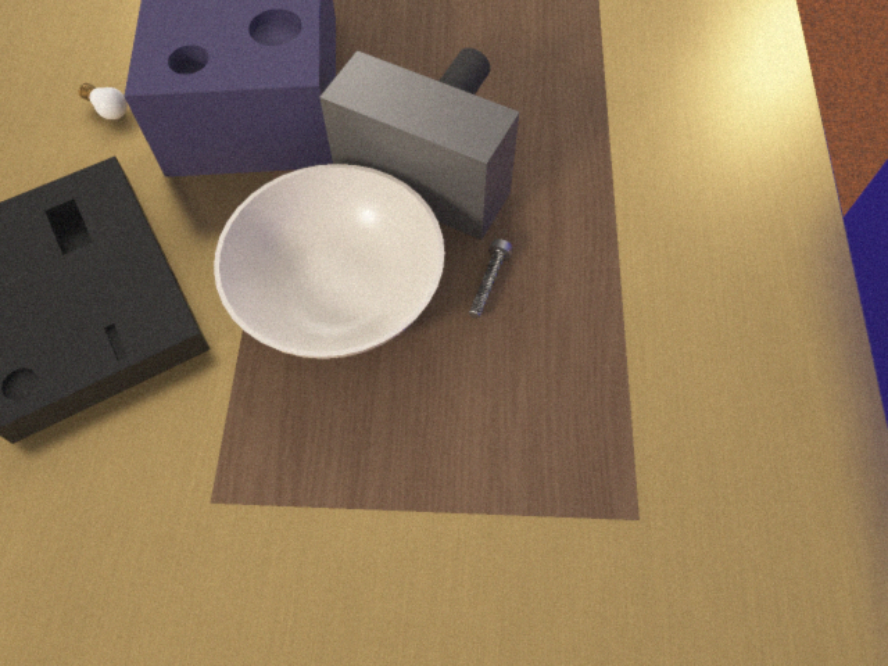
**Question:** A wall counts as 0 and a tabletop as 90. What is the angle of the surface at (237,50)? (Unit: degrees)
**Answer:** 90 degrees

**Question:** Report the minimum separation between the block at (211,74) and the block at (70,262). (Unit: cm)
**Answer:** 2.3 cm

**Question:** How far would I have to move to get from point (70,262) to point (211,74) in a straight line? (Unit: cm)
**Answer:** 14.8 cm

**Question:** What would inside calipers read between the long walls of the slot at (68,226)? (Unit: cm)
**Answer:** 2.0 cm

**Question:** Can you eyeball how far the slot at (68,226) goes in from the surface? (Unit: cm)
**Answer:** 1.7 cm

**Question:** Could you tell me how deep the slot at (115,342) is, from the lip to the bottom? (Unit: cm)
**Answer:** 0.4 cm

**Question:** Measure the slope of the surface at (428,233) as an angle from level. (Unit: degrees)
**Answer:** 65 degrees

